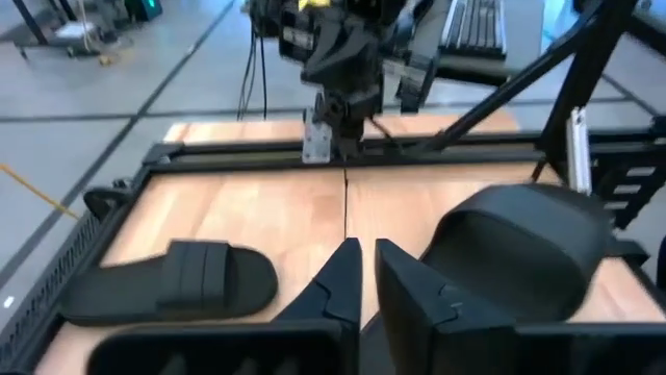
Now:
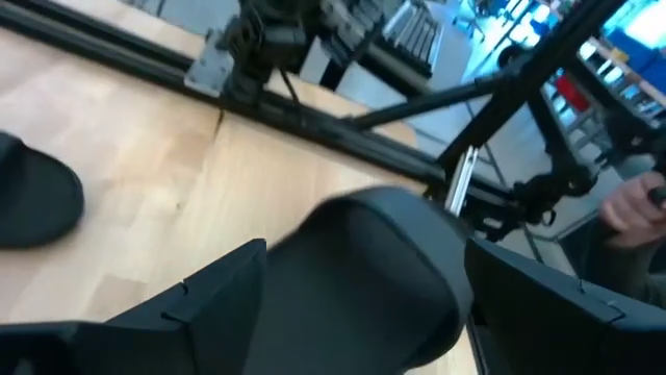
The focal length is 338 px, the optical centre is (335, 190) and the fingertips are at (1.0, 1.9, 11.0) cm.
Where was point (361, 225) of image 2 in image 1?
[481, 227]
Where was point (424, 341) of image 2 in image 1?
[566, 299]
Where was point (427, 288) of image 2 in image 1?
[553, 261]
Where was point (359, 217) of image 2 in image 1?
[477, 221]
